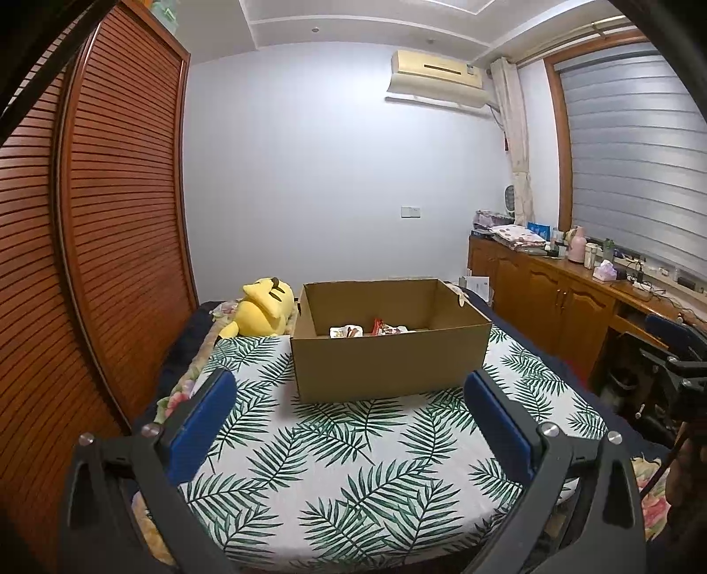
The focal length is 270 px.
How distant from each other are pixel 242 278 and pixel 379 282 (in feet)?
6.180

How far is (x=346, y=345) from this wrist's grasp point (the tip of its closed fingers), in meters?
0.239

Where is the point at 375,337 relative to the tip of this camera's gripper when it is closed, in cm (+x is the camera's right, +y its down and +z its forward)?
(3.3, 2.5, 23.7)

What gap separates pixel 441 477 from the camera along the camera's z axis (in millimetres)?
267

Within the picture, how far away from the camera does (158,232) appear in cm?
86.8

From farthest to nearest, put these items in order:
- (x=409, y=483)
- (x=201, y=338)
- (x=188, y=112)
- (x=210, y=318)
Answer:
(x=188, y=112) > (x=210, y=318) > (x=201, y=338) > (x=409, y=483)

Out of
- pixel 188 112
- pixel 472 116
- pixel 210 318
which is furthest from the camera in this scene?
pixel 472 116

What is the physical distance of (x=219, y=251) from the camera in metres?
2.085

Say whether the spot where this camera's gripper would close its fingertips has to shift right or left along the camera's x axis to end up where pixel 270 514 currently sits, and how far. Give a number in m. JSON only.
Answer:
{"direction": "left", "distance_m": 0.091}

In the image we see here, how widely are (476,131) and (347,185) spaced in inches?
53.47

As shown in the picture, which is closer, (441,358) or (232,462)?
(232,462)

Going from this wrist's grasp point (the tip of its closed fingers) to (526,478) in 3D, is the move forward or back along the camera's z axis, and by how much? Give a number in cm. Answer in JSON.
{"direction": "back", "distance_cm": 7.6}

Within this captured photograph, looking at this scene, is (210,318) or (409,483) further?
(210,318)

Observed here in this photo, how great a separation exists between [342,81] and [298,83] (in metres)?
0.357

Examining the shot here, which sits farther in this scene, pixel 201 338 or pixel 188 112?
pixel 188 112

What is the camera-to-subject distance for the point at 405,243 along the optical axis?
2.299 metres

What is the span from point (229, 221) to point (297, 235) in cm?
58.5

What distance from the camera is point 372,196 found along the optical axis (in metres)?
2.123

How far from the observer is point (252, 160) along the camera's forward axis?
187.8 centimetres

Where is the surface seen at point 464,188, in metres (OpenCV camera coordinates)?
(1.018, -0.954, 2.190)

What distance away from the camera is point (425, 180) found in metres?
2.131

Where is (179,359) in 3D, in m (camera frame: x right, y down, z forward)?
(-0.638, 0.244, 0.838)

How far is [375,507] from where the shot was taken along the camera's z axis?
234 mm

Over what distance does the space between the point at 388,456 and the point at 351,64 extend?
8.397ft

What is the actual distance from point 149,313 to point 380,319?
0.820 m

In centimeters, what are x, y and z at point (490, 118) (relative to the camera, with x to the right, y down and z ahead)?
(134.6, -170.1, 197.6)

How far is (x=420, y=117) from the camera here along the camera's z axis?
193.1 centimetres
